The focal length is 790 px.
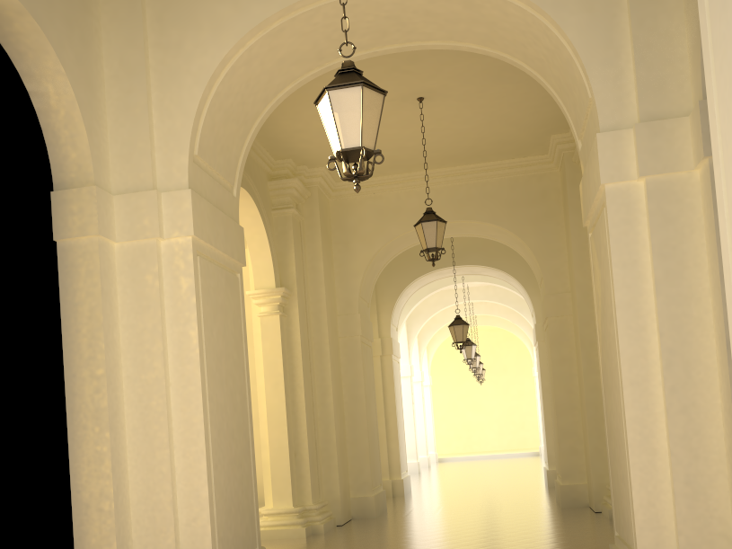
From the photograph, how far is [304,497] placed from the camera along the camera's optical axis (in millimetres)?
13306

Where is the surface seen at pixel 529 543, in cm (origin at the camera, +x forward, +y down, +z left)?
(1040, 366, -225)

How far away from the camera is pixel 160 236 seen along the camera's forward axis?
7154 millimetres

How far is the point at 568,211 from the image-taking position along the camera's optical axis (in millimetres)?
14209

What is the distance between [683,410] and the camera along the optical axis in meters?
6.14

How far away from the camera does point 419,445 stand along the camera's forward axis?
1255 inches

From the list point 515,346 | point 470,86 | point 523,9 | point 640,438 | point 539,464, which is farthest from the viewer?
point 515,346

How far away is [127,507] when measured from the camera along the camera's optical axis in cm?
672

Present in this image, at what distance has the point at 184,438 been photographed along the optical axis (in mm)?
6904

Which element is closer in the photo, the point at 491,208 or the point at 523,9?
the point at 523,9

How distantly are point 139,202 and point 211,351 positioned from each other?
1.48 metres

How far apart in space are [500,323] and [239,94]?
29.2 meters

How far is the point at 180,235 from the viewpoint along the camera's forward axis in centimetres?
721

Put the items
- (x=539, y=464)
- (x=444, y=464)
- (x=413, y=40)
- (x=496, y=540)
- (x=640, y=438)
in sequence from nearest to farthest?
(x=640, y=438) → (x=413, y=40) → (x=496, y=540) → (x=539, y=464) → (x=444, y=464)

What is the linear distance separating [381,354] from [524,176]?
6300mm

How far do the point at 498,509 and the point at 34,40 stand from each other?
1144 cm

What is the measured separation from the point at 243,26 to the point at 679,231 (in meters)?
4.19

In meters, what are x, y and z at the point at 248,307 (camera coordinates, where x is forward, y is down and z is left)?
(20.69, 0.88, 3.09)

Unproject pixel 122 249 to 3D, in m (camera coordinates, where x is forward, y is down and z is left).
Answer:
(7.21, -0.22, 2.21)

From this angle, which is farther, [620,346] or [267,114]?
[267,114]

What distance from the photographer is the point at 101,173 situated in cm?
720

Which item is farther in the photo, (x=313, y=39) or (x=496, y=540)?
(x=496, y=540)

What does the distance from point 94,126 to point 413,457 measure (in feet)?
74.6
